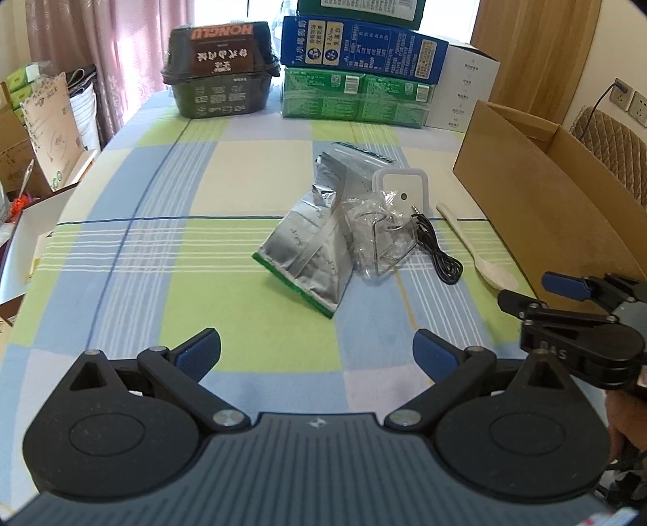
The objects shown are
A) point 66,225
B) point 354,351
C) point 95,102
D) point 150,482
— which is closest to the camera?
point 150,482

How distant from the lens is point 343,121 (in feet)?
1.592

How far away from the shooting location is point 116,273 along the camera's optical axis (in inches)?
9.69

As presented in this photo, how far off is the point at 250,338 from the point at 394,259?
0.473ft

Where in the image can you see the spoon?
[495,274]

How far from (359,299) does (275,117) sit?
0.367 m

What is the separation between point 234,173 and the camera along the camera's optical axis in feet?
1.184

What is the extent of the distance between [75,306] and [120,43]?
142.0cm

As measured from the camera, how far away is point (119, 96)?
42.32 inches

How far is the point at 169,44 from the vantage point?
0.347 meters

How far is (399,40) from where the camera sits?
14.80 inches

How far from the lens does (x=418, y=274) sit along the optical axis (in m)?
0.283

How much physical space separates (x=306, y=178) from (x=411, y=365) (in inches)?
9.88

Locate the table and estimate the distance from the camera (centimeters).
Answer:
[134,259], 25.9 centimeters

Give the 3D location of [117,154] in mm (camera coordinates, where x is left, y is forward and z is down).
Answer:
(312, 375, -162)

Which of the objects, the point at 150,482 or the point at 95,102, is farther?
the point at 95,102

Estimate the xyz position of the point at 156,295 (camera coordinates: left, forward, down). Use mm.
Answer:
(142, 238, 32)

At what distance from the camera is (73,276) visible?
9.24 inches

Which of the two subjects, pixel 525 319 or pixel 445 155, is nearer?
pixel 525 319
